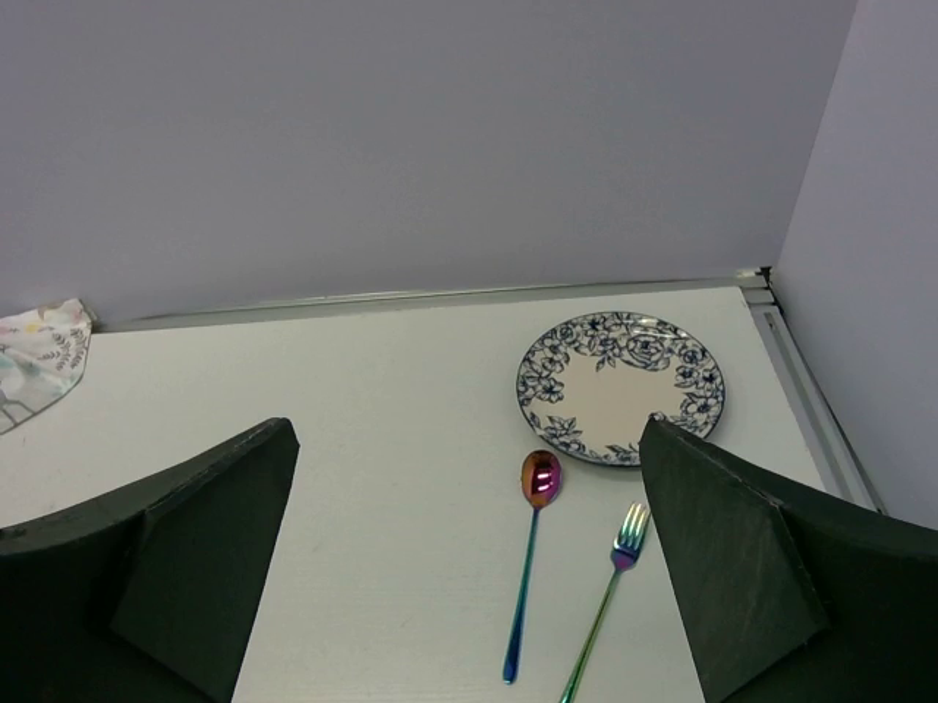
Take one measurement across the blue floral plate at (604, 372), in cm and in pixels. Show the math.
Real size ~ 21.5 cm
Edge pixels: (530, 424), (705, 348)
Size in the image = sqrt((705 - 530)**2 + (424 - 348)**2) = 191 px
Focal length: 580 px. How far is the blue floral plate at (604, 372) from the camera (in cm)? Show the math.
Distance from the camera = focal length * real size / size in the image = 580 * 21.5 / 191 = 65.3 cm
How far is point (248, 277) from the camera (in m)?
0.81
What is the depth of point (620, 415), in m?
0.61
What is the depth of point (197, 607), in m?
0.10
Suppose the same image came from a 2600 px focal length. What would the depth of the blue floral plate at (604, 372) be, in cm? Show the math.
Distance from the camera = focal length * real size / size in the image = 2600 * 21.5 / 191 = 292.7 cm
